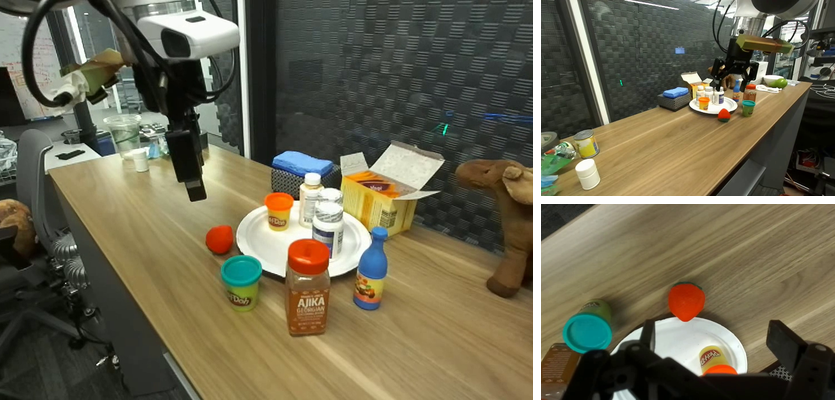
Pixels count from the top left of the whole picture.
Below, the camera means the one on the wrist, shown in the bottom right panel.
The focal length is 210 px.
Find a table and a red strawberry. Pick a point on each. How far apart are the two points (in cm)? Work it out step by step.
Table: pixel (760, 236), depth ≈ 26.5 cm
Red strawberry: pixel (686, 302), depth ≈ 24.2 cm
Gap across the image ≈ 12.6 cm
Depth gap = 26.5 − 24.2 = 2.3 cm
Total distance = √(gap across the image² + depth gap²) = √(12.6² + 2.3²) = 12.8 cm
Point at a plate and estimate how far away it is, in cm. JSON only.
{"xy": [677, 342], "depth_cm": 31.4}
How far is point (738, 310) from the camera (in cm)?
30.7
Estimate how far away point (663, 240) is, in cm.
25.0
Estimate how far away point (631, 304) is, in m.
0.279
